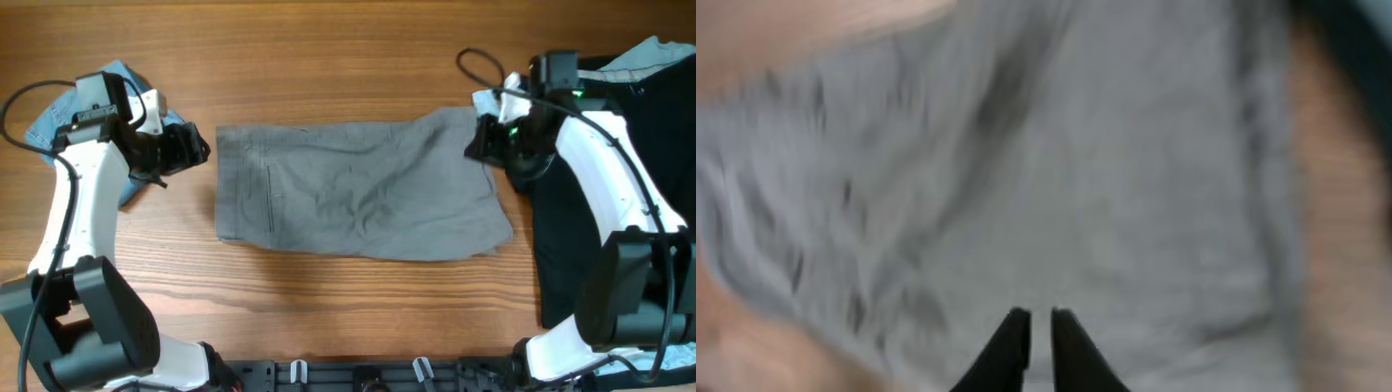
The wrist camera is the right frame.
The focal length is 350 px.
Find the distance between the grey cloth at 1075,164 and the camera.
(1) 38.9 centimetres (2) 4.8 centimetres (3) 19.4 centimetres (4) 9.7 centimetres
(3) 19.4 centimetres

Find the distance between pixel 863,21 and the camera.
(1) 23.1 centimetres (2) 3.0 centimetres (3) 6.0 centimetres (4) 11.8 centimetres
(1) 23.1 centimetres

Find the distance between pixel 1031,53 and the camera.
(1) 18.8 centimetres (2) 11.8 centimetres (3) 29.9 centimetres (4) 47.6 centimetres
(1) 18.8 centimetres

Find the distance between pixel 1345,261 and the camera.
(1) 30.5 centimetres (2) 7.6 centimetres (3) 15.2 centimetres
(3) 15.2 centimetres

Find the distance between pixel 760,56 and the camera.
(1) 294.6 centimetres (2) 28.9 centimetres (3) 135.9 centimetres (4) 62.7 centimetres
(2) 28.9 centimetres

